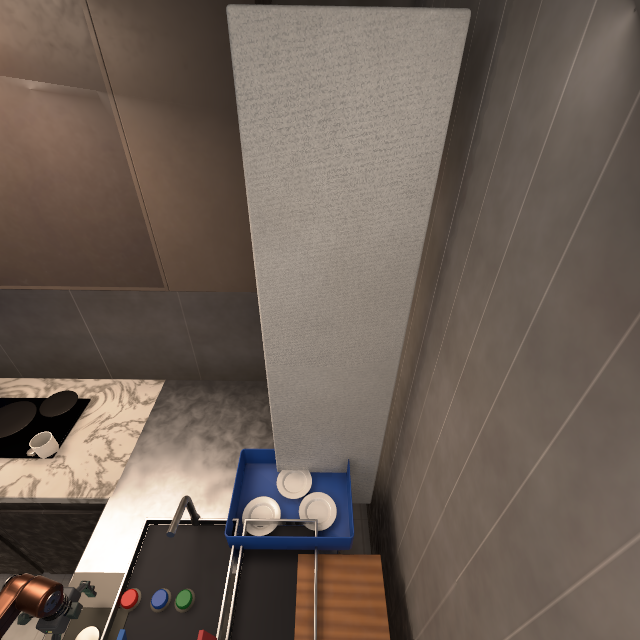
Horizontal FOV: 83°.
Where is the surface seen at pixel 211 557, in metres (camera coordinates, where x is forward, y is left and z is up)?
(1.299, 0.392, -0.858)

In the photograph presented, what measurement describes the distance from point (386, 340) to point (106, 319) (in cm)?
179.4

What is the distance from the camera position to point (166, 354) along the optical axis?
7.557ft

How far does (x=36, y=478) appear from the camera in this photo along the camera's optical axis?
153.4cm

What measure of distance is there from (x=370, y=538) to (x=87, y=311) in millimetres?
2137

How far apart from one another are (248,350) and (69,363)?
119.2 cm

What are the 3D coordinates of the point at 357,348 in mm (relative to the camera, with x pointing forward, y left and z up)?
(1128, -118, -89)

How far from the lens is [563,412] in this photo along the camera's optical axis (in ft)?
1.57

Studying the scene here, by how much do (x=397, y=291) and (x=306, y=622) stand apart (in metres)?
1.09

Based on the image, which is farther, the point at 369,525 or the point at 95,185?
the point at 369,525

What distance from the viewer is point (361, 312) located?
3.423 ft

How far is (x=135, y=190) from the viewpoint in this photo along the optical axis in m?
1.23

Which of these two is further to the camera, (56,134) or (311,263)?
(56,134)

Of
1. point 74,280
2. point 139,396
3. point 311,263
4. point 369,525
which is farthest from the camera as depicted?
point 369,525

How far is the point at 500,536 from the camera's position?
639 mm

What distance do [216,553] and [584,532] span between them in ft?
4.14

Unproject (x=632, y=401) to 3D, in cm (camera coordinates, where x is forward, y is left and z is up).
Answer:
(37.5, -32.6, -8.5)

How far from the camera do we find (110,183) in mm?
1214

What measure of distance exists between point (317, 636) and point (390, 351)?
922mm

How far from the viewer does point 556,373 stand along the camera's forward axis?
0.49 metres

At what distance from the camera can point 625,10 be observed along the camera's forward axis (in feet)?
1.28

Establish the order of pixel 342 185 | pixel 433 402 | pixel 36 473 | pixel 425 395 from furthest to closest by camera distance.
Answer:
pixel 36 473 → pixel 425 395 → pixel 433 402 → pixel 342 185

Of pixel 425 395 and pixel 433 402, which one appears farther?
pixel 425 395
